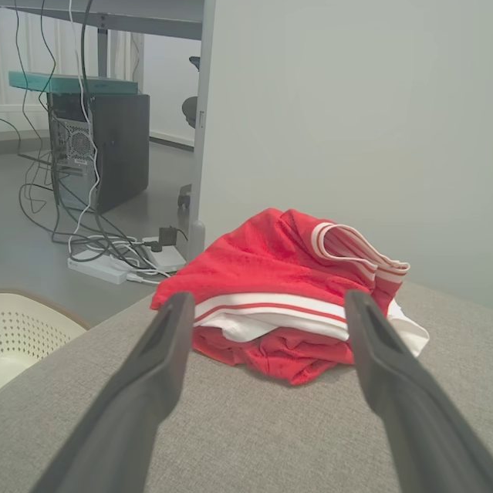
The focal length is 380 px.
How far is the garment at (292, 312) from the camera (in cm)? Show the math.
True size ≈ 12.5 cm
Opposite edges: (273, 376), (320, 219)
Apparent size = √((320 - 273)² + (376 - 219)²) = 164 px
Depth = focal length × true size / apparent size = 380 × 12.5 / 164 = 29.0 cm
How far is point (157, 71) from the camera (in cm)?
234.2
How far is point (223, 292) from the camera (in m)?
0.30
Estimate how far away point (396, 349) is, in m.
0.08
